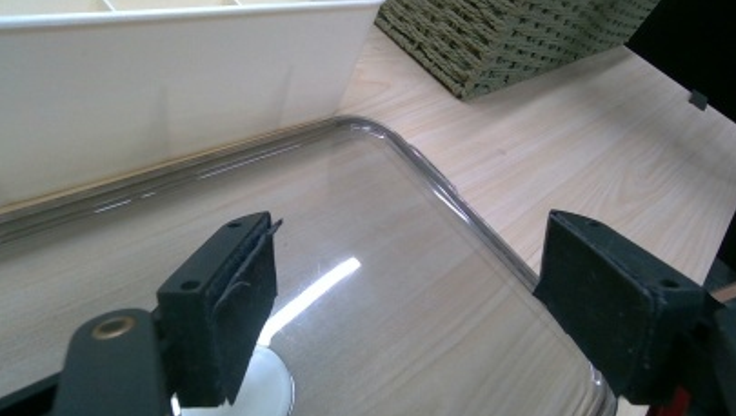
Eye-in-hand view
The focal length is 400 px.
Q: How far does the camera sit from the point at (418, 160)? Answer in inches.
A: 9.4 in
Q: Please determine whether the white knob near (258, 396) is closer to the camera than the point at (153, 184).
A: Yes
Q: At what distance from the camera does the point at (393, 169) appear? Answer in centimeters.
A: 23.0 cm
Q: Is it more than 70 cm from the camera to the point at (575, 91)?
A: No
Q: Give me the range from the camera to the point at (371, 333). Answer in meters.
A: 0.166 m
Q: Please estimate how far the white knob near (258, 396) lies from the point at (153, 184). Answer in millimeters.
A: 103 mm
